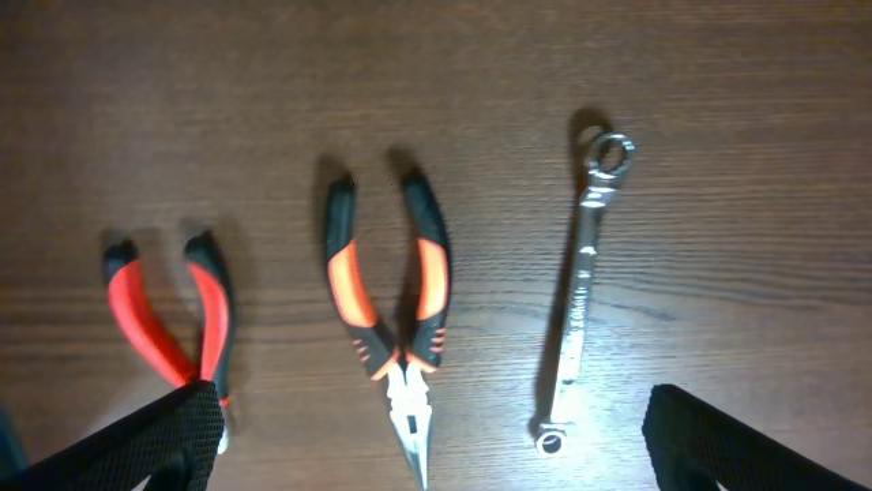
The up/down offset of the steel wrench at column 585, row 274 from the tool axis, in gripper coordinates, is 1 in down.
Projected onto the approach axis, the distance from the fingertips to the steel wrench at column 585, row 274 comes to 4 in.
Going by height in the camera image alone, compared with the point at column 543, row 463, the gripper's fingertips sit higher.
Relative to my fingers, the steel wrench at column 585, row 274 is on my right.
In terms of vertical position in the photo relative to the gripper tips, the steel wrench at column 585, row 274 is further up.
